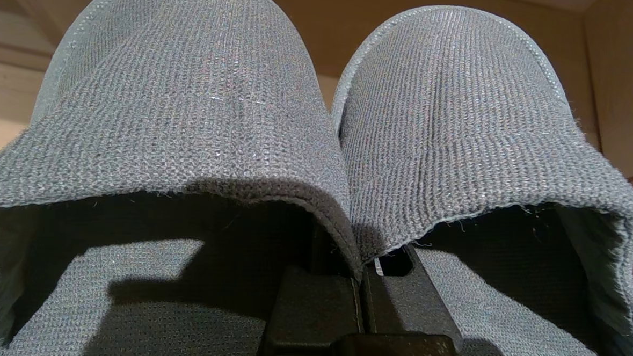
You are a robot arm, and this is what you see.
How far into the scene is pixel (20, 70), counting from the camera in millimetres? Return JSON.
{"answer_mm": 721}
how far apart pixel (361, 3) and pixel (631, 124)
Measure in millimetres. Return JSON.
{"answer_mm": 675}
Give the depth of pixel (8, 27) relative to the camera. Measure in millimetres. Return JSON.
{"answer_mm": 668}
